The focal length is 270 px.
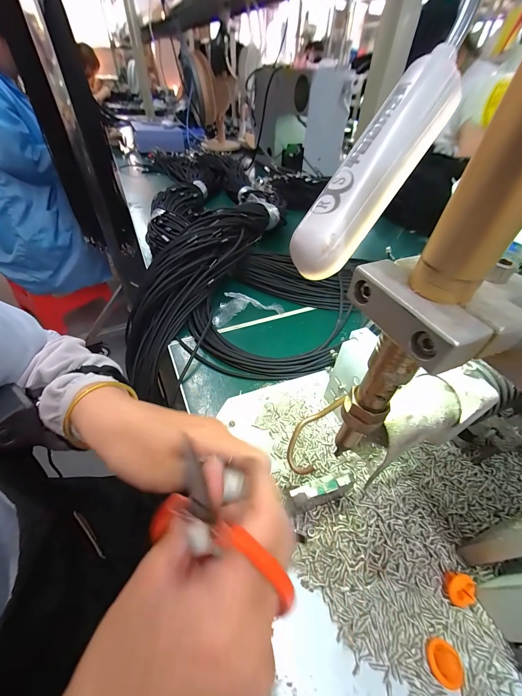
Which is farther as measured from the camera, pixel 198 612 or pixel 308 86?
pixel 308 86

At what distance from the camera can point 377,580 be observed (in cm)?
19.1

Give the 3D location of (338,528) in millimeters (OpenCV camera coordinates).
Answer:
(59, 137, 206)

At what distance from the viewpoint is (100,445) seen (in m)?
0.173

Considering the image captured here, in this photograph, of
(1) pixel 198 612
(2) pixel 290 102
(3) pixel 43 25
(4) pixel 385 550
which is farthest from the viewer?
(2) pixel 290 102

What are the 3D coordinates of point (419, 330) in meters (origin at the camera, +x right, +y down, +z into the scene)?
(0.043, -0.005, 0.074)

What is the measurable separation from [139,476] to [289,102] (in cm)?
109.9

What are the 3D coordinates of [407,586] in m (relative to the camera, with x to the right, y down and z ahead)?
(0.102, 0.166, 0.189)

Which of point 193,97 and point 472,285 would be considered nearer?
point 472,285

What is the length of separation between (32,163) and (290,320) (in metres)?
1.175

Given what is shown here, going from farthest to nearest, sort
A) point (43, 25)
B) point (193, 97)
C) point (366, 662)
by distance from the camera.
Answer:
point (193, 97)
point (43, 25)
point (366, 662)

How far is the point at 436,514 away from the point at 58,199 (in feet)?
4.853

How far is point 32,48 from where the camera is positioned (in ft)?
2.250

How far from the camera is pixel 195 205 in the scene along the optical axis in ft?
2.140

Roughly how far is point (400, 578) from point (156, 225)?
0.601 m

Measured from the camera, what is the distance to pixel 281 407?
28.5 centimetres

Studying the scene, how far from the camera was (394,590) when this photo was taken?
188 mm

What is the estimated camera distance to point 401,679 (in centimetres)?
16.1

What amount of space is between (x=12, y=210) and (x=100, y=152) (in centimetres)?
45.4

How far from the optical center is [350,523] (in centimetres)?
20.9

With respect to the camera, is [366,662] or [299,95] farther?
[299,95]

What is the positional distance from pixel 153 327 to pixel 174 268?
89 mm

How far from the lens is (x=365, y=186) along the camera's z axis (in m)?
0.092
